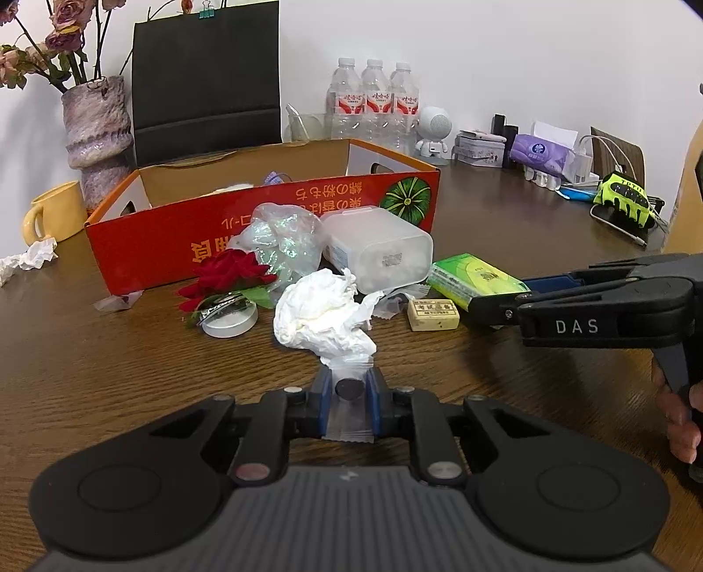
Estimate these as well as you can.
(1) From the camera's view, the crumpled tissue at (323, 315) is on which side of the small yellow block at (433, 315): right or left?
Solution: left
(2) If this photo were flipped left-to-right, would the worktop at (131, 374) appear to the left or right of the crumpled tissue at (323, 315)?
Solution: right
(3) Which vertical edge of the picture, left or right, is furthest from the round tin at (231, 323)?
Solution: right
